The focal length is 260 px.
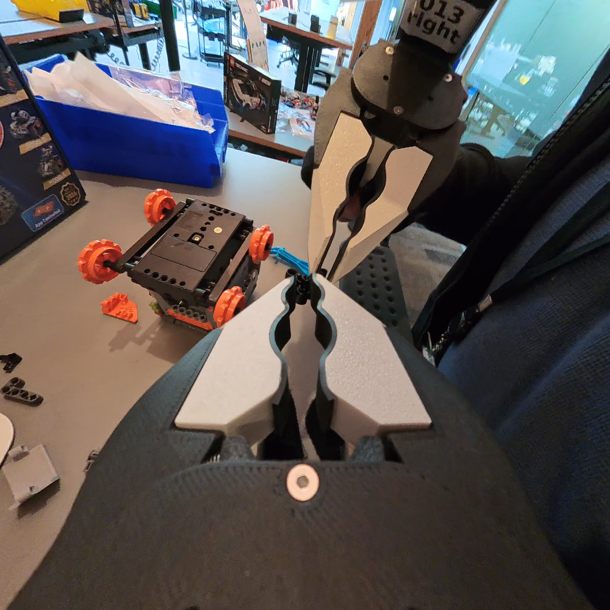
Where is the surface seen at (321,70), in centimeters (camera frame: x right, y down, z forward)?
(17.3, -253.2, 276.2)

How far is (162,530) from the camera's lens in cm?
4.3

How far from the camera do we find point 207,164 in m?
0.441

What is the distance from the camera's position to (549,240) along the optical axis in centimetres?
21.3

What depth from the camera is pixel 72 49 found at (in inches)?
70.61

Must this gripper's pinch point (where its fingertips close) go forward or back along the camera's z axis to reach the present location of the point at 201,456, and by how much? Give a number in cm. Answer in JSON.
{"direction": "back", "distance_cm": 9.5}

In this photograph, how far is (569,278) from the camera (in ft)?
0.631

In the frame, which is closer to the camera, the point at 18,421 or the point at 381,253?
the point at 18,421

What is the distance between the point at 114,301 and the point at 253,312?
27.3 cm

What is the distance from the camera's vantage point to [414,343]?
1.188 ft

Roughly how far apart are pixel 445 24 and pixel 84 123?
18.81 inches

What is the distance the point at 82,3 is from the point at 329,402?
336.5 centimetres

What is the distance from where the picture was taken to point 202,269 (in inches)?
8.76

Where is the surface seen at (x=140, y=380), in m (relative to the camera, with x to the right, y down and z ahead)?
(-0.164, 0.076, 0.256)

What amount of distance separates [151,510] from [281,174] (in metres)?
0.625

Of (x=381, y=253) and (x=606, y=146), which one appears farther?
(x=381, y=253)

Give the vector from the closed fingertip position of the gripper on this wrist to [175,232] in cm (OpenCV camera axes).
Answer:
(-12.2, -5.3, 8.8)

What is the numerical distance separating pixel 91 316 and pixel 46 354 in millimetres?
51

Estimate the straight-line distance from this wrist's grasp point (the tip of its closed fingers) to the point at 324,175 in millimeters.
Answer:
63

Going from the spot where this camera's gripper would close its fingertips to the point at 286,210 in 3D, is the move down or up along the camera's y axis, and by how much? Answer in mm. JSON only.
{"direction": "up", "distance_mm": 168}

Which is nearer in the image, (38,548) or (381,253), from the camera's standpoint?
(38,548)

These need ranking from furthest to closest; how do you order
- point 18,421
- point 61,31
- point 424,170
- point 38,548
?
point 61,31 → point 18,421 → point 38,548 → point 424,170

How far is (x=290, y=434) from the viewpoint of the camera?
0.255m

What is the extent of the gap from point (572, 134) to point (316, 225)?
0.744ft

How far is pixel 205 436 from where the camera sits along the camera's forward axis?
0.061 metres

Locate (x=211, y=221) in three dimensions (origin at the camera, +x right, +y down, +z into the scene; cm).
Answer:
(-9.3, -8.3, 25.3)

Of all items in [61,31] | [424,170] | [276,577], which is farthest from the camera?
[61,31]
